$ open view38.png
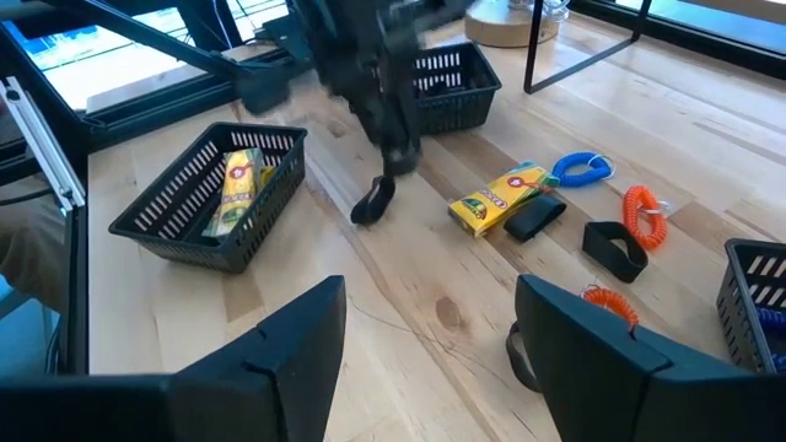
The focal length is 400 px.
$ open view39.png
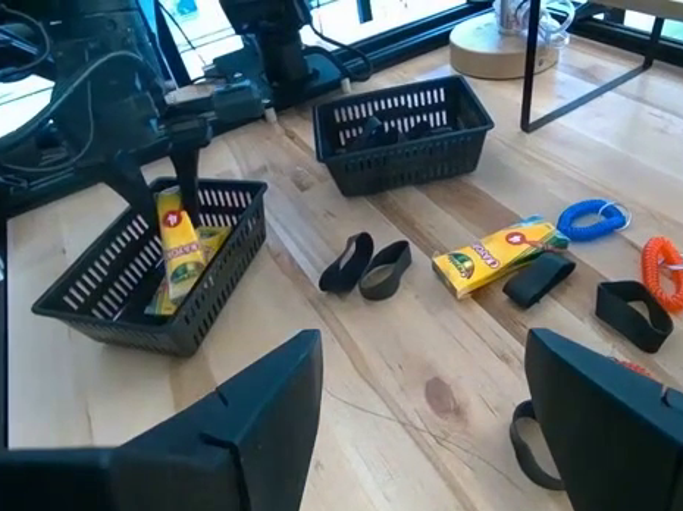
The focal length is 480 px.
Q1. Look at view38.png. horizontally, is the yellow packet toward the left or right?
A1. left

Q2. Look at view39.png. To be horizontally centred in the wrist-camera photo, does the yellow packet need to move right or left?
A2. left

